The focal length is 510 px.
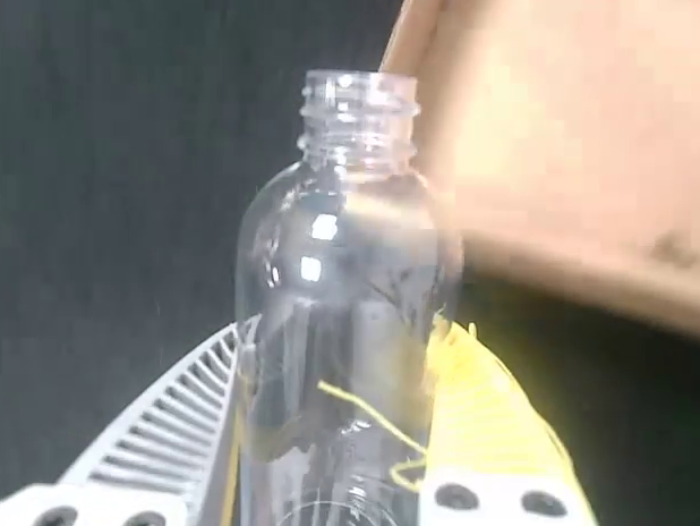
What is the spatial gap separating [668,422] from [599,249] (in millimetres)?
67

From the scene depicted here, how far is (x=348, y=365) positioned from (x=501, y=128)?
16.0 centimetres

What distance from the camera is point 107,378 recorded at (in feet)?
0.746

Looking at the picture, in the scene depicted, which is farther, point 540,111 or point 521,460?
point 540,111

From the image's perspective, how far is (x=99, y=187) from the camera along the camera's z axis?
245 millimetres

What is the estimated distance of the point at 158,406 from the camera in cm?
9.2

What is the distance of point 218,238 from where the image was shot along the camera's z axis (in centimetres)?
23.1

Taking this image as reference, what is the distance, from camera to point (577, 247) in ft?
0.674

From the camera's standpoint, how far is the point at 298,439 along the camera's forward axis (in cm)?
9.7

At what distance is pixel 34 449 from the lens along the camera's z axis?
22.7cm

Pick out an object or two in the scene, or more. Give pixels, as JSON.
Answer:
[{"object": "clear bottle", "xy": [353, 220]}]

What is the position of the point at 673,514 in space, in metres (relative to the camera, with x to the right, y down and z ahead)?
(0.114, 0.088, 0.185)

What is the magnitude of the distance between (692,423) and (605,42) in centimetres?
15.3

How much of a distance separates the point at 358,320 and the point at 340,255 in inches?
0.47

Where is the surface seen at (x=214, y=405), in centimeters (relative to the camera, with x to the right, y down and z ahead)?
(-2.6, 2.7, 9.7)

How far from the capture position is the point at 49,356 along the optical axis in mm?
234

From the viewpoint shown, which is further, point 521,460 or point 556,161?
point 556,161
